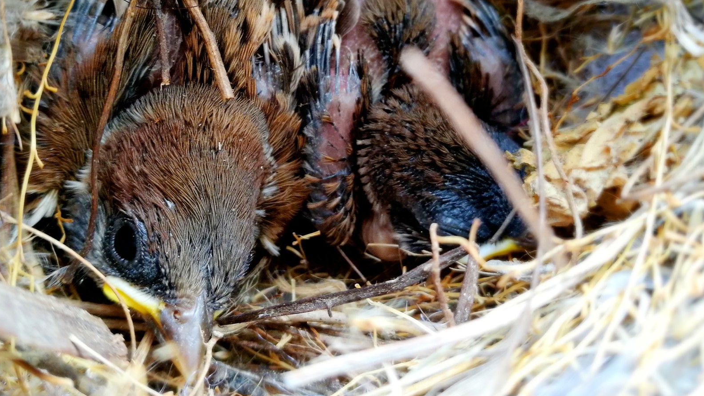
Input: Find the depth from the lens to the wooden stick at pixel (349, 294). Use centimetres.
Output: Around 8.0 centimetres
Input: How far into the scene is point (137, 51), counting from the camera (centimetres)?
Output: Around 8.5 centimetres
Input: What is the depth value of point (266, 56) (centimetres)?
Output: Around 8.9 centimetres
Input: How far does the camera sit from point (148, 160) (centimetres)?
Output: Around 8.1 centimetres
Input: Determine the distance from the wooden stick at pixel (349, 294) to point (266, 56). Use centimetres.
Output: Around 2.8 centimetres
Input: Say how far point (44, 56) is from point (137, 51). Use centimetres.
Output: Around 1.0 centimetres
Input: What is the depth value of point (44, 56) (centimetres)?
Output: Around 8.2 centimetres
